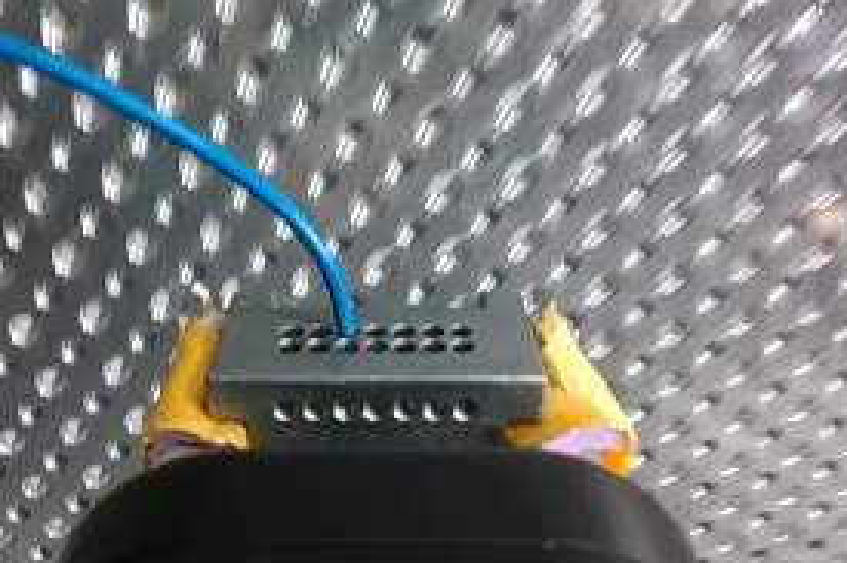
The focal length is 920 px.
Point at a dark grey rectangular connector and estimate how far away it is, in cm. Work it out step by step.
Location: (423, 386)
Opposite edges: (210, 376), (543, 371)
Size in the image = √((543 − 210)² + (376 − 371)²) = 333 px
Actual size ≈ 4.1 cm
Depth = focal length × actual size ÷ size in the image = 920 × 4.1 ÷ 333 = 11.3 cm
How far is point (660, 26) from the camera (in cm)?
21.7
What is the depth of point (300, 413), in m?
0.11
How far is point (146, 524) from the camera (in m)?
0.08
